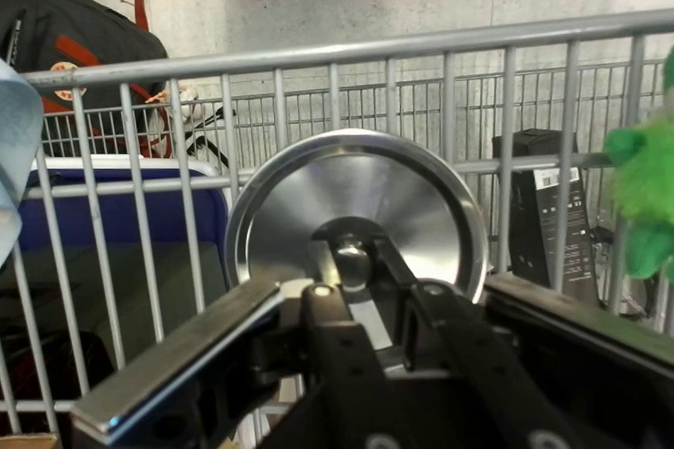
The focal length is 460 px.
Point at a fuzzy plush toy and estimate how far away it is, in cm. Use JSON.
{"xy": [649, 188], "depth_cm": 13.6}
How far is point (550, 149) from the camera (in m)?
0.618
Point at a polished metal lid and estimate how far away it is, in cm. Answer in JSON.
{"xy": [355, 193], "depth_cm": 17.4}
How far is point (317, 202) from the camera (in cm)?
17.6
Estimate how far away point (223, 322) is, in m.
0.110
